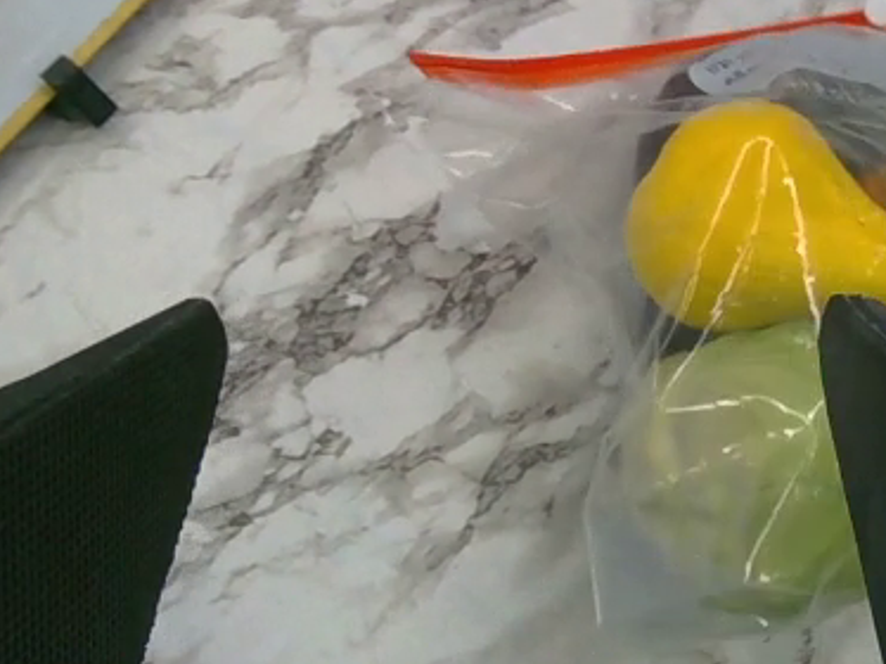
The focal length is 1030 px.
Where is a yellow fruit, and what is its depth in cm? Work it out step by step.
Location: (759, 235)
Edge pixels: (627, 233), (865, 195)
Span in the image = √((865 − 627)² + (233 − 195)²) = 241 px
True span ≈ 7.5 cm
Depth = focal length × true span / span in the image = 1030 × 7.5 / 241 = 32.1 cm
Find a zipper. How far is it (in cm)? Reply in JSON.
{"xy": [543, 72], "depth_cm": 47.3}
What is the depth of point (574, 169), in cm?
45.1
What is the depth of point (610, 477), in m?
0.39
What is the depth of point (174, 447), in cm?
13.0
